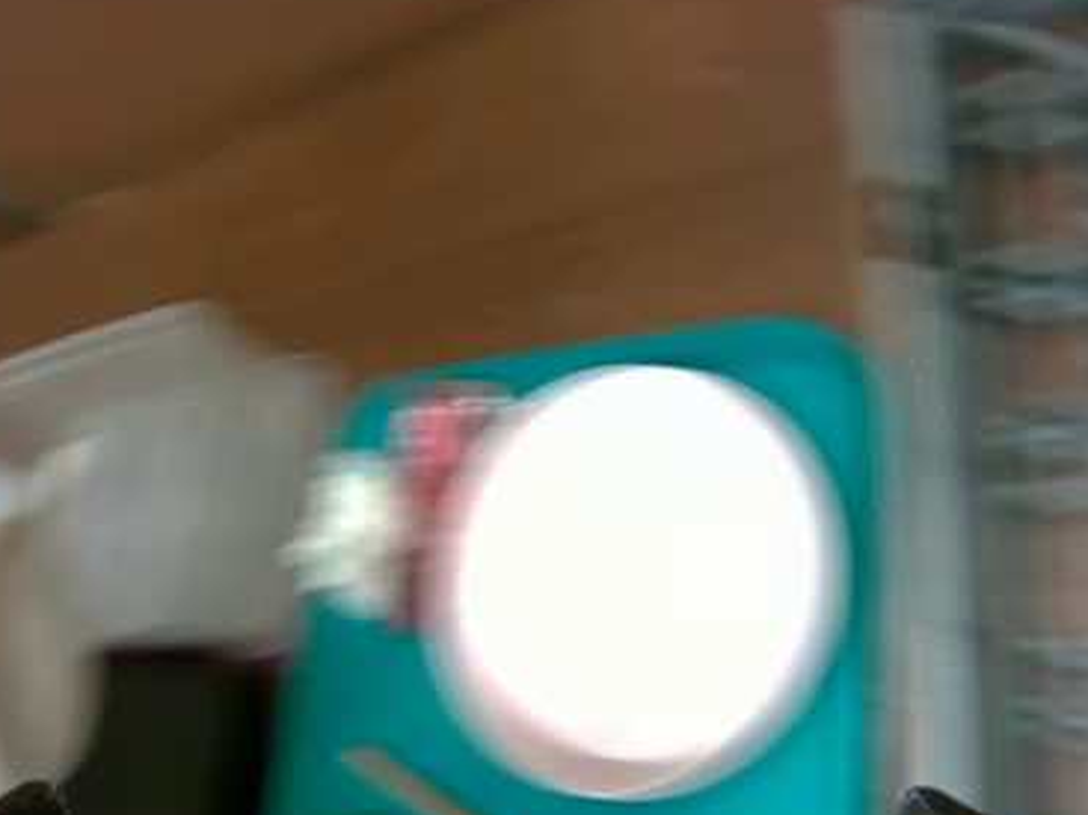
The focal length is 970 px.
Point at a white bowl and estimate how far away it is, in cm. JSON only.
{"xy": [638, 561], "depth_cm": 42.3}
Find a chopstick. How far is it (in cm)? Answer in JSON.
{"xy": [369, 760], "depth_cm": 49.8}
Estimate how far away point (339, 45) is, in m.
0.65
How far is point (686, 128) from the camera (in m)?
0.48
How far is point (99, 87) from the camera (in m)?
0.72
